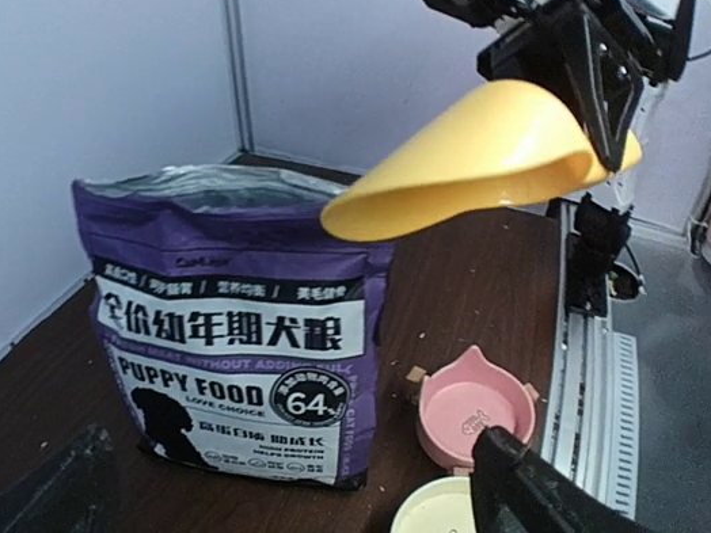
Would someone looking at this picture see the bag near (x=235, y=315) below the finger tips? No.
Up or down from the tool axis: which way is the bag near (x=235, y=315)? The gripper should go down.
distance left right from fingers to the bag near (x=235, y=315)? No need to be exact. 4 centimeters left, approximately.
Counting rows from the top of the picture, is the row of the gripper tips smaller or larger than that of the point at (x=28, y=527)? The row number is smaller for the gripper tips.
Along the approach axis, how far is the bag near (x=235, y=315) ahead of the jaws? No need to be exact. That'd be 20 centimeters.
